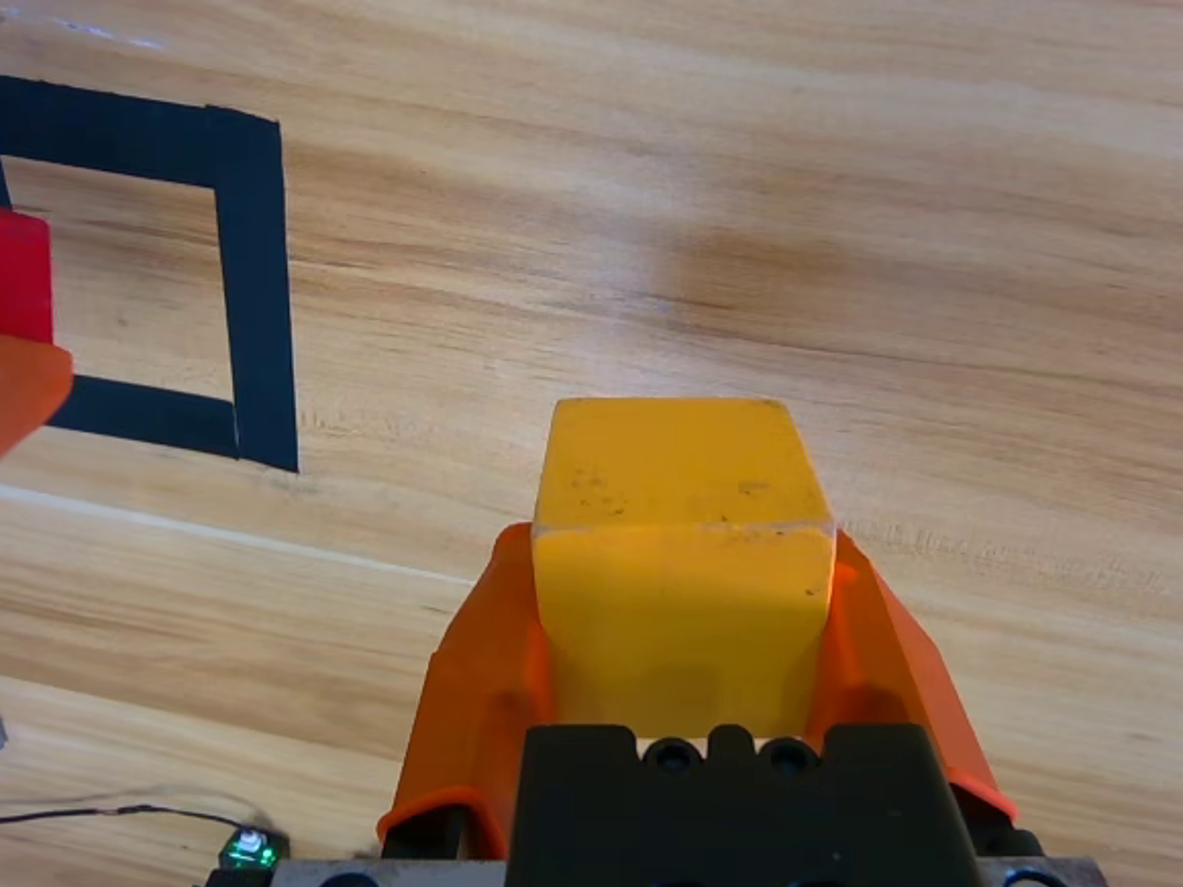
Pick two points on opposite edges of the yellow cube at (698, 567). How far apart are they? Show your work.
True span ≈ 4.1 cm
Opposite edges: (535, 567), (831, 567)
Apparent span = 831 - 535 = 296 px
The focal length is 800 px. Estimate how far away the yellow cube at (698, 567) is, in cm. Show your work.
Depth = focal length × true span / apparent span = 800 × 4.1 / 296 = 11.1 cm
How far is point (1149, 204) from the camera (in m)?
0.186
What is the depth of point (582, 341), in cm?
22.1
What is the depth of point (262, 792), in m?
0.328
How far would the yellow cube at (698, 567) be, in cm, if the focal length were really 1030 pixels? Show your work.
Depth = focal length × true span / apparent span = 1030 × 4.1 / 296 = 14.3 cm
